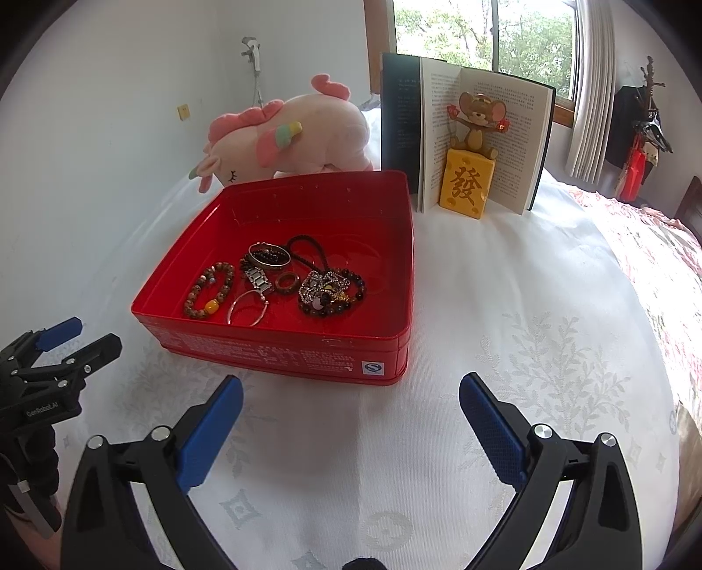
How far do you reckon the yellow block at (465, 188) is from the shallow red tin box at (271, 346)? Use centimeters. about 31 cm
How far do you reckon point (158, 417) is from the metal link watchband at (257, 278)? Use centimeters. about 17 cm
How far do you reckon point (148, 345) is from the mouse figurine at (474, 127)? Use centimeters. about 48 cm
